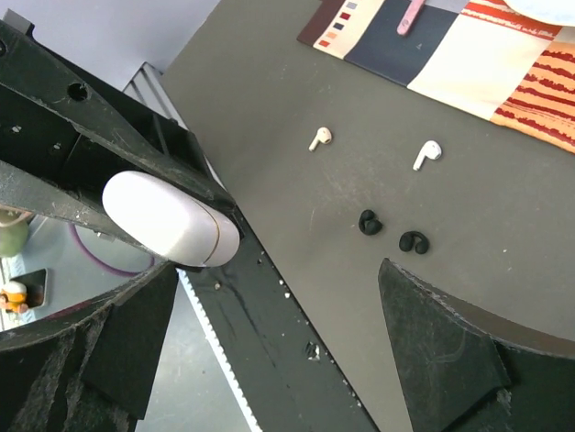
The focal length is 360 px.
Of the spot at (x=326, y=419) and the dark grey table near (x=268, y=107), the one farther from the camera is the dark grey table near (x=268, y=107).
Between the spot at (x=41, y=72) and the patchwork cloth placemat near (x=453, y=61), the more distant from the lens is the patchwork cloth placemat near (x=453, y=61).
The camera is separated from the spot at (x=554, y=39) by 31.8 cm.
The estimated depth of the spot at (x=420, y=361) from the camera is 10.5 cm.
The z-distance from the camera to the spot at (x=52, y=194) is 15.2 cm.
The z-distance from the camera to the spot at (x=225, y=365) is 42.9 cm.
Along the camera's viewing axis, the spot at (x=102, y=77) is 62.5 cm out.
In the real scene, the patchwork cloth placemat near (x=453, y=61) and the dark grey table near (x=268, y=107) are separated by 22.6 cm, point to point.
